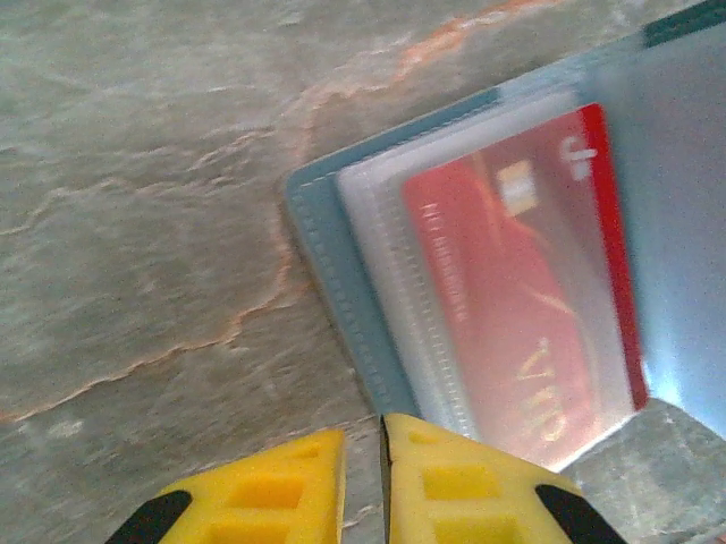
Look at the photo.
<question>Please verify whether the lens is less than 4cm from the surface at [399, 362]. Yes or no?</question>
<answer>no</answer>
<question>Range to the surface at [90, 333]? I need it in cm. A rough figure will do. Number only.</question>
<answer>9</answer>
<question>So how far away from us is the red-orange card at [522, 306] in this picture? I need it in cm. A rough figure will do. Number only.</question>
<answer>10</answer>
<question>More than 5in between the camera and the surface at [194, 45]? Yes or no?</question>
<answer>no</answer>
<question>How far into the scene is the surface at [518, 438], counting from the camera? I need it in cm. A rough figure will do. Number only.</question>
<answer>10</answer>
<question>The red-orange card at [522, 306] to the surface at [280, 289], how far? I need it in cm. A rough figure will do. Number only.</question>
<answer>5</answer>
